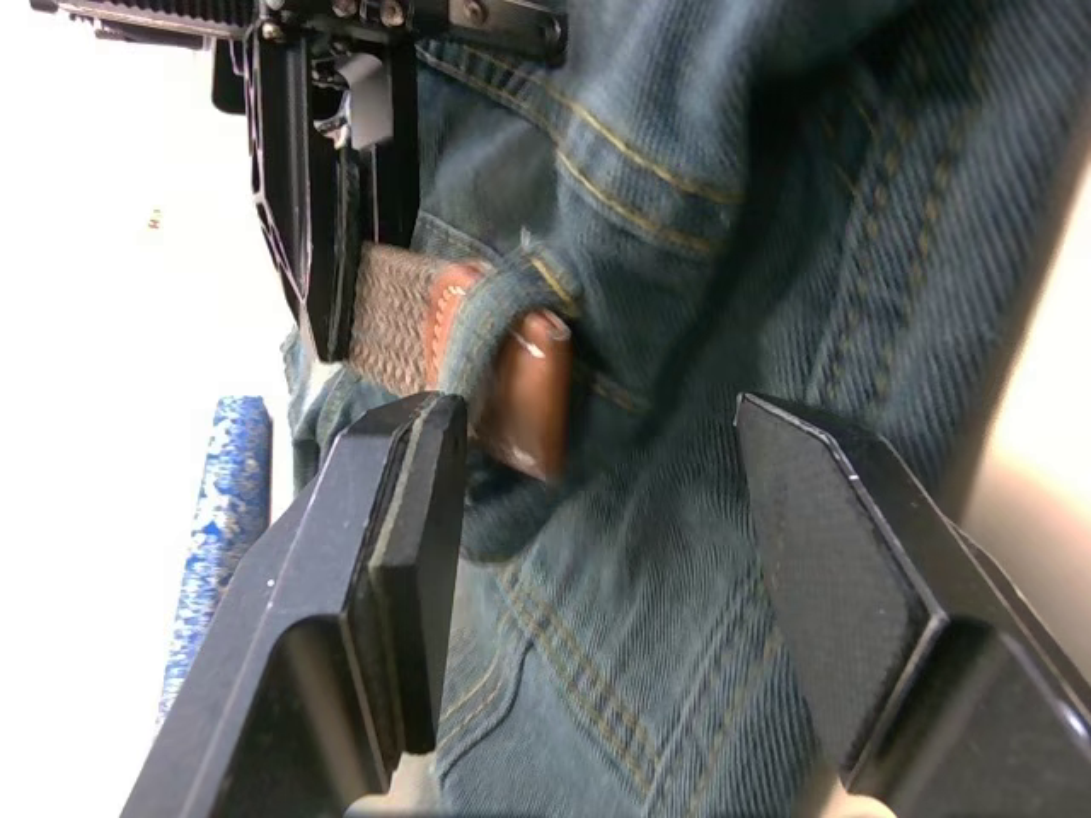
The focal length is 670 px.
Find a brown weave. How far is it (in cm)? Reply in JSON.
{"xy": [387, 357], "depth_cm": 15.5}
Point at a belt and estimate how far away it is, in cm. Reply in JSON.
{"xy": [411, 297], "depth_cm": 14.5}
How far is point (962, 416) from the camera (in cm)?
8.0
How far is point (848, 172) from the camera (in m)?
0.091
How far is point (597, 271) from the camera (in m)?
0.103
